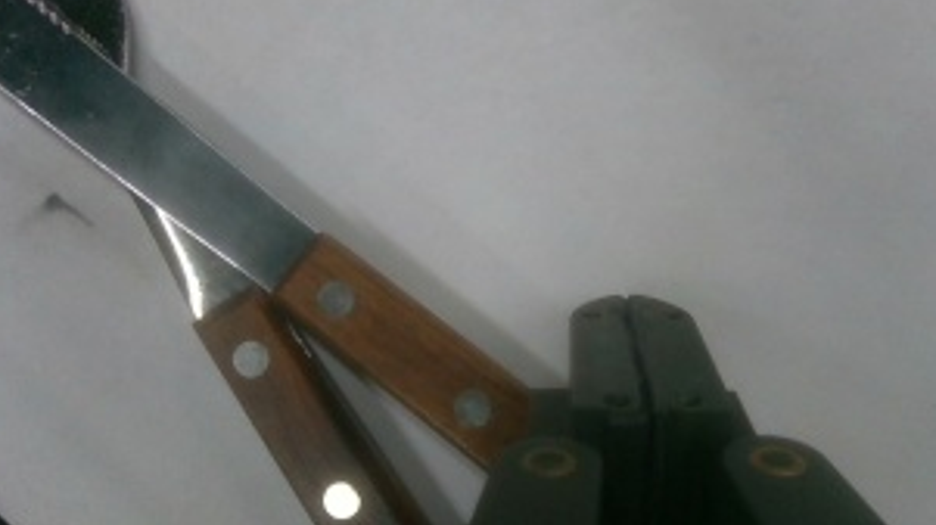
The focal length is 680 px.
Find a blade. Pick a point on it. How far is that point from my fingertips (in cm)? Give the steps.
Where the fingertips would meet: pixel (618, 344), depth ≈ 11.2 cm
Blade: pixel (10, 35), depth ≈ 10.9 cm
Ahead = object depth − fingertip depth = 10.9 − 11.2 = -0.3 cm
Right of the fingertips ≈ -9.9 cm
Down from the fingertips ≈ -5.0 cm
Total distance = √(ahead² + right² + down²) = √((-0.3)² + (-9.9)² + (-5.0)²) = 11.1 cm
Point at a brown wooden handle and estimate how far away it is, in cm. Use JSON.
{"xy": [306, 424], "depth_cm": 10.8}
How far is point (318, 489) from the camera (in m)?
0.108
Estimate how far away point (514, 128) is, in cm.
11.9
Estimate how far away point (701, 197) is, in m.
0.119
